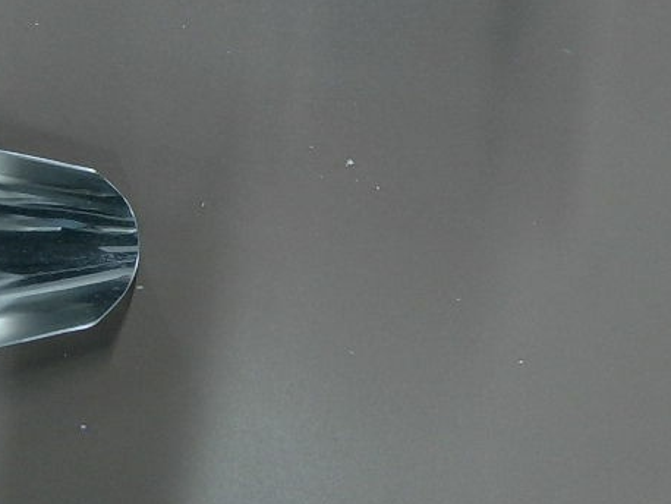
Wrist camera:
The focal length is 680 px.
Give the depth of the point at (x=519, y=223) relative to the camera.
31.8 centimetres

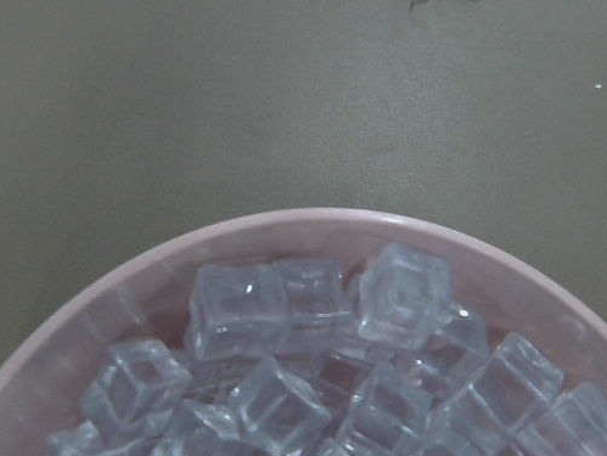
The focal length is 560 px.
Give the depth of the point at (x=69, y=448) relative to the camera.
16.1 centimetres

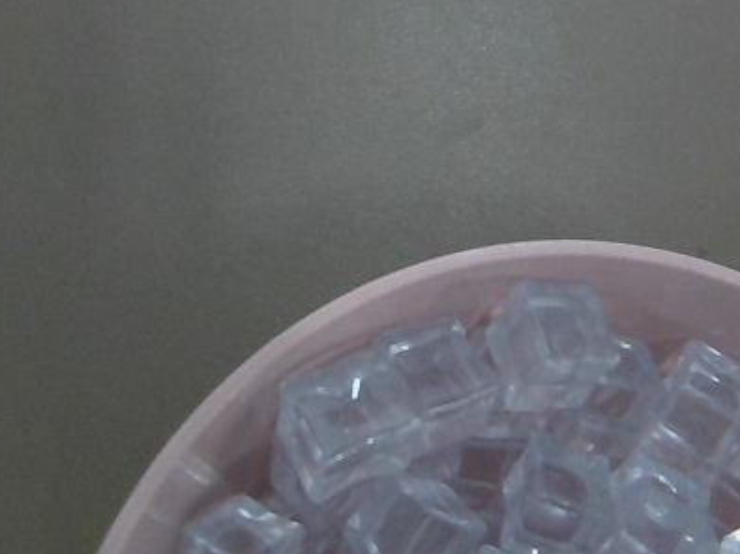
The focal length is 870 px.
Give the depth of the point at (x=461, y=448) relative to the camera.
20.5 centimetres

